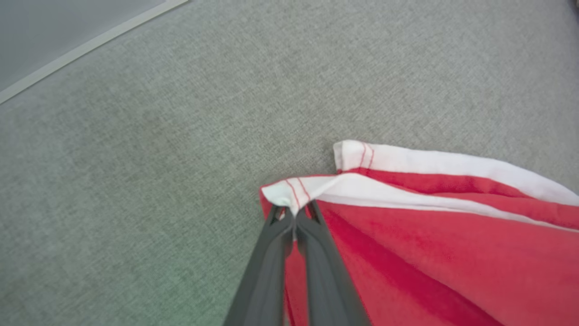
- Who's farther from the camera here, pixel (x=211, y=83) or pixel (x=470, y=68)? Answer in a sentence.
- Comparing how far pixel (x=211, y=83) and pixel (x=470, y=68) are from the camera, the farther is pixel (x=470, y=68).
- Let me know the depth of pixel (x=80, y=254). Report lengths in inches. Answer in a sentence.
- Measured from the camera, pixel (x=80, y=254) is 4.0 inches away.
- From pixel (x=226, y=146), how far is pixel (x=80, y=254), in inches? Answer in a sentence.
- Pixel (x=226, y=146) and pixel (x=80, y=254) sit about 3.4 inches from each other.
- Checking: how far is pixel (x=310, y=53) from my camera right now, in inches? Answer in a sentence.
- The estimated depth of pixel (x=310, y=53) from the camera is 5.4 inches.
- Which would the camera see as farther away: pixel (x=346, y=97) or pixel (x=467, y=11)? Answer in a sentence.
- Out of pixel (x=346, y=97) and pixel (x=467, y=11), the one further from the camera is pixel (x=467, y=11).
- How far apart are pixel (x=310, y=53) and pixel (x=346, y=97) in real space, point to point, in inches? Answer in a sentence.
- A string stretched from pixel (x=310, y=53) to pixel (x=346, y=97) would measure 1.4 inches.
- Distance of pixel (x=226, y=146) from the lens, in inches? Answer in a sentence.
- Looking through the camera, pixel (x=226, y=146) is about 4.7 inches away.
